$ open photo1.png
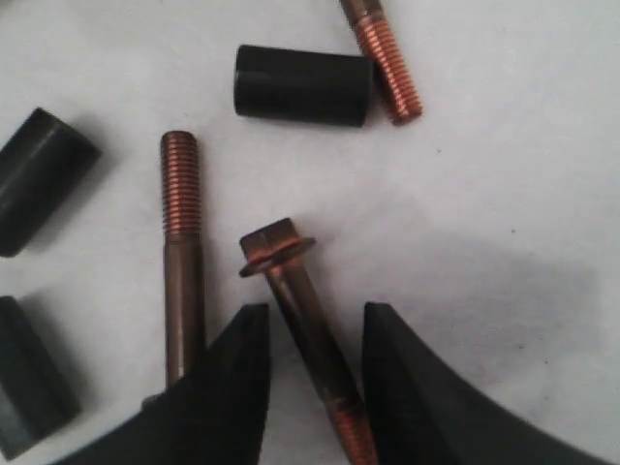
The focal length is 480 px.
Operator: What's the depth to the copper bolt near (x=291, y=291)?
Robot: 115 millimetres.
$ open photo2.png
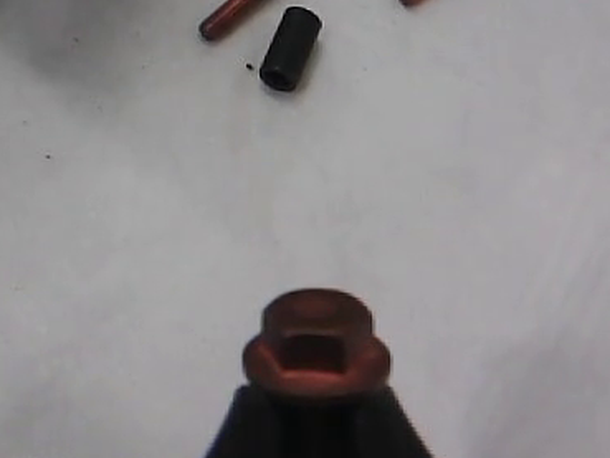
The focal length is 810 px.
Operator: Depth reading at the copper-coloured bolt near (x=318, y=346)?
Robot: 101 millimetres.
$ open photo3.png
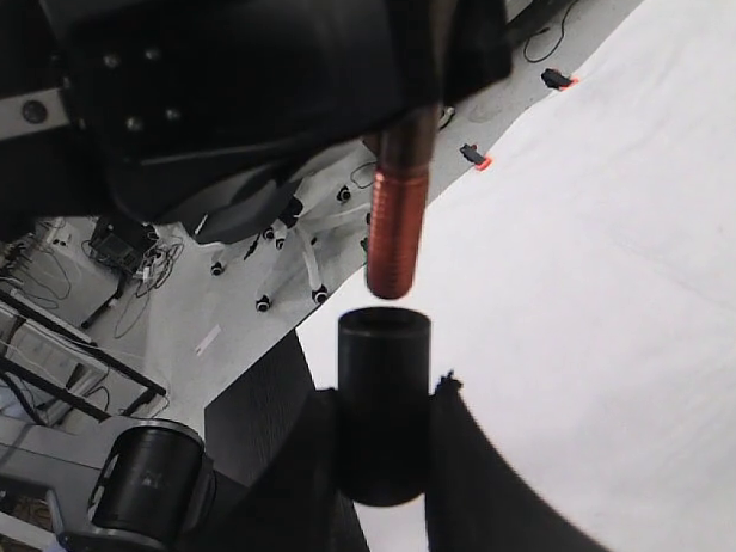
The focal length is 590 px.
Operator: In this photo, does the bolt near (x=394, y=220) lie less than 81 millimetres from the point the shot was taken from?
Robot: No.
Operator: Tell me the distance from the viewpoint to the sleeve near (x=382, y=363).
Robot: 105 millimetres.
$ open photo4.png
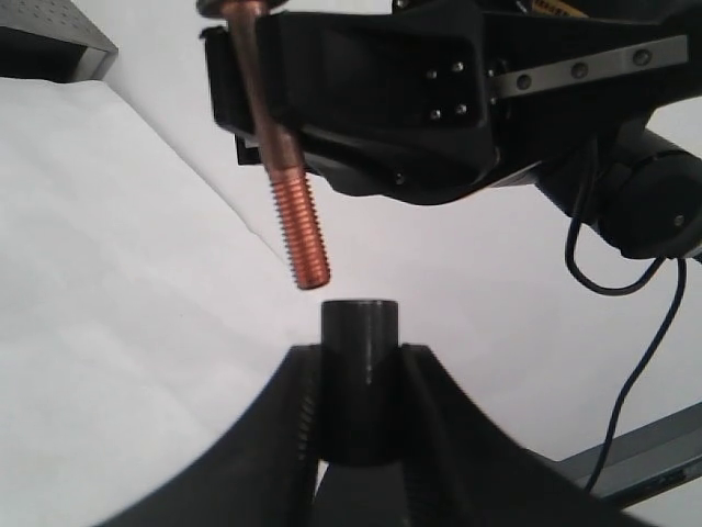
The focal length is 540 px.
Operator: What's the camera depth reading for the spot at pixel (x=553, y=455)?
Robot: 784 millimetres.
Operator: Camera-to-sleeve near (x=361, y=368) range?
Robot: 108 millimetres.
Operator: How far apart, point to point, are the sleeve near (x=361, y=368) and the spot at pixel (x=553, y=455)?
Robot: 787 millimetres.
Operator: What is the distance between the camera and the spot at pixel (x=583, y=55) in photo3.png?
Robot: 2112 millimetres.
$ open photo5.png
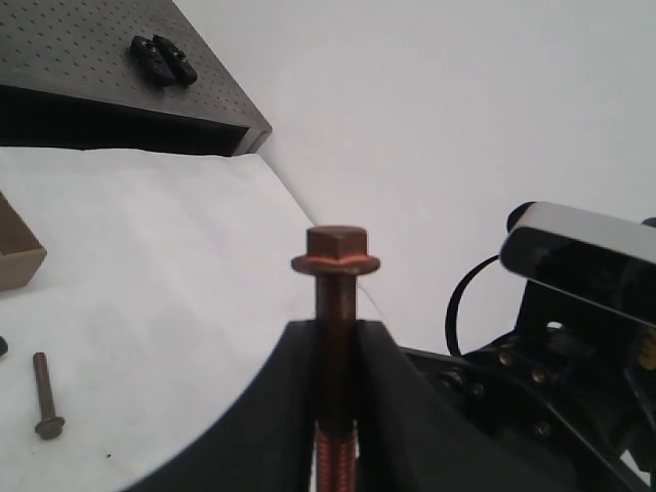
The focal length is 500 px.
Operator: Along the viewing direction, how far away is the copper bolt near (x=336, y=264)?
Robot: 106 millimetres.
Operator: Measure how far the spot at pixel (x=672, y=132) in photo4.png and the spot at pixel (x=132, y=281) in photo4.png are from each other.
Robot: 642 millimetres.
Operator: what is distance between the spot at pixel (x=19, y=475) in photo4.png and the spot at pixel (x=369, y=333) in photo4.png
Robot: 354 millimetres.
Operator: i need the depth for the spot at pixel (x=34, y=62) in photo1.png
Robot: 132 millimetres.
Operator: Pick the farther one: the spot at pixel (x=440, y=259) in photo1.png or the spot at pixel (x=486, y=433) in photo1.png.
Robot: The spot at pixel (x=440, y=259) in photo1.png.
